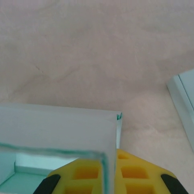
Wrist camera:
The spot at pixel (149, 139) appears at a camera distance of 0.21 meters.
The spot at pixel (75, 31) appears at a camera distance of 0.26 meters.
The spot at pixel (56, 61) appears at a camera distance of 0.26 meters.
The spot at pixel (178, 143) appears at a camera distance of 0.20 meters.
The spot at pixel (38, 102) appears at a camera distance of 0.25 meters.
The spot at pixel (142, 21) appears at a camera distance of 0.25 meters.
